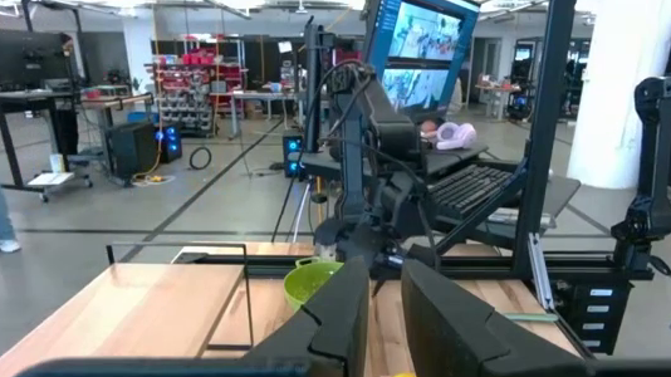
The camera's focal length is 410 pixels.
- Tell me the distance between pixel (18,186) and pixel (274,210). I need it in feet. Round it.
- The distance is about 7 feet.
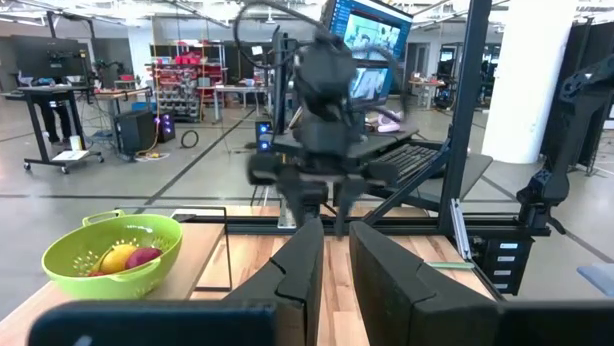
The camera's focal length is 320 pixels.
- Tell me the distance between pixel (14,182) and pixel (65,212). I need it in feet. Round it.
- The distance is about 3 feet.
